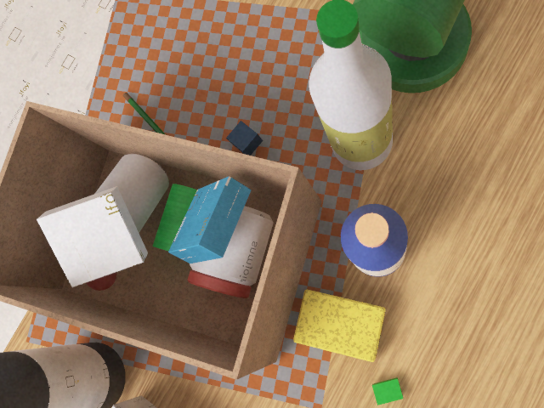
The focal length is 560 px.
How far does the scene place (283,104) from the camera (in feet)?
2.36

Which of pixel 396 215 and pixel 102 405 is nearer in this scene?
pixel 396 215

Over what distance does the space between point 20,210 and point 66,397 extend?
0.20 m

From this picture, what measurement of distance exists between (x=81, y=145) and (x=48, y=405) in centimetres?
30.4

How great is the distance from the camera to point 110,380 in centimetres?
66.4

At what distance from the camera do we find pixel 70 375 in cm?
59.1

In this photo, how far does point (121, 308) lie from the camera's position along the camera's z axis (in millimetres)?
706

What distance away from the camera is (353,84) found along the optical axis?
467mm

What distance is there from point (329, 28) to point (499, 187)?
0.35 meters

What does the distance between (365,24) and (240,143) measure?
209 mm

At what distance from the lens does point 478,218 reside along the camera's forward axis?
2.103 ft

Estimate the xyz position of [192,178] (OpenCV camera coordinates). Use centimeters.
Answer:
(-10.1, -3.3, 72.5)

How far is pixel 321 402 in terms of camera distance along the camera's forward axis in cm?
64.2

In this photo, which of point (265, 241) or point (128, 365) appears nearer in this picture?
point (265, 241)

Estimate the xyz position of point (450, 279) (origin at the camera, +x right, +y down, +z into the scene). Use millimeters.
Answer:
(207, 87, 636)

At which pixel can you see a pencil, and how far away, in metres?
(143,113), 0.752 metres

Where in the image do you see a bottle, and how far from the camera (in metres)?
[375, 239], 0.496 metres

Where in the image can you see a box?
(210, 221)

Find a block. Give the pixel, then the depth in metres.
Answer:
(244, 138), 0.691 metres

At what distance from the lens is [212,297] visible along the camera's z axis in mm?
690
